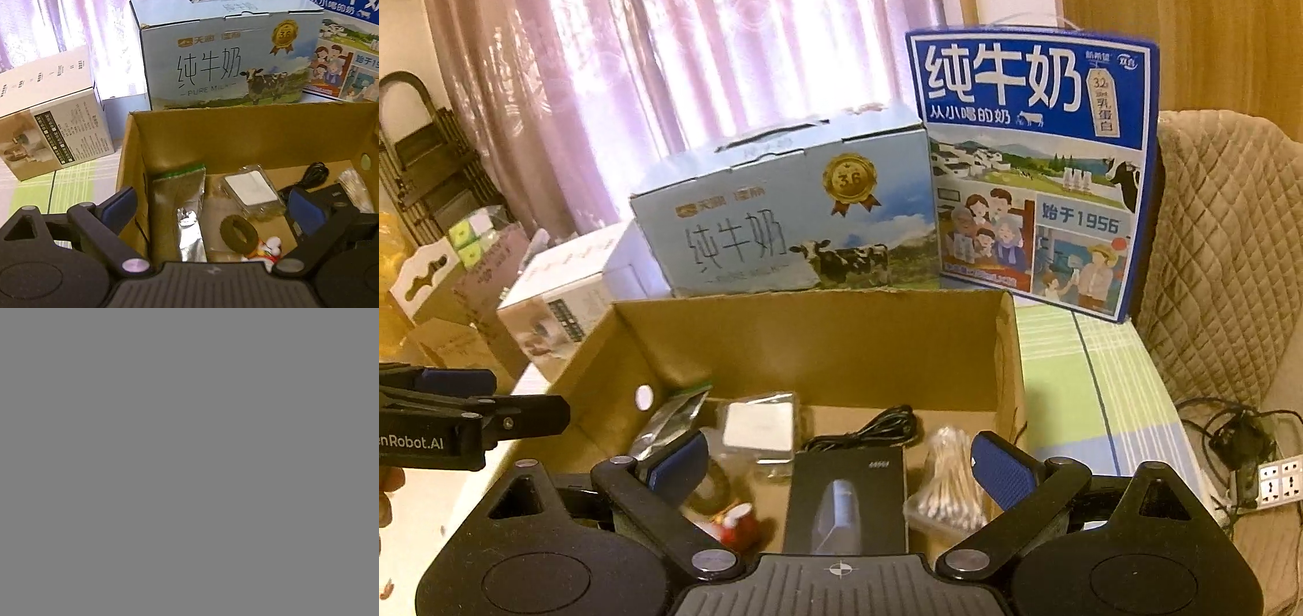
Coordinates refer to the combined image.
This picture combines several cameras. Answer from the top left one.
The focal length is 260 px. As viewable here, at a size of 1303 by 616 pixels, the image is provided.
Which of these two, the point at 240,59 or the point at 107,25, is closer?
the point at 240,59

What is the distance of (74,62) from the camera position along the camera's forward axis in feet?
1.125

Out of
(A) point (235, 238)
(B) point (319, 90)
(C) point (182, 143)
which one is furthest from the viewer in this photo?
(B) point (319, 90)

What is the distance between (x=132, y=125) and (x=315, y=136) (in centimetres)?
23.5

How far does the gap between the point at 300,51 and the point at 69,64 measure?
1.141ft

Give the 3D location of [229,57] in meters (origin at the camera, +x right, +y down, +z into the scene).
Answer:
(0.052, -0.126, 0.327)

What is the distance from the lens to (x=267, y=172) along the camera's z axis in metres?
0.371

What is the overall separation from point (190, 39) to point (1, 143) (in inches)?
11.61

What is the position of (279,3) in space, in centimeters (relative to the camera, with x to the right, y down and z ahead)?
(12.5, -21.2, 31.1)

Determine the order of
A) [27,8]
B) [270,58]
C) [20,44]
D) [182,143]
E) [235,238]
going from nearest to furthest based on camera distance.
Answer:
1. [235,238]
2. [182,143]
3. [270,58]
4. [27,8]
5. [20,44]

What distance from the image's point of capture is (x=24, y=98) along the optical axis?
29.9 cm

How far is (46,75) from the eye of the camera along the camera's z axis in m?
0.328

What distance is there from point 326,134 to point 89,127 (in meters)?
0.325

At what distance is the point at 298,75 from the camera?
39.3cm

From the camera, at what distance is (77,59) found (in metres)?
0.350

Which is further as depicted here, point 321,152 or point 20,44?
point 20,44

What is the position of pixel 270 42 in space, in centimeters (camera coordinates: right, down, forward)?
(11.1, -15.2, 32.6)

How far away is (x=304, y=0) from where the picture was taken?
324mm

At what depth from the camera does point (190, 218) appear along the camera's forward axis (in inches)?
10.75

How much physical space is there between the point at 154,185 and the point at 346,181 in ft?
0.879

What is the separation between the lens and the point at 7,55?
3.467ft

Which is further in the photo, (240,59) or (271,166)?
(271,166)

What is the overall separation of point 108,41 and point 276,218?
1.177m
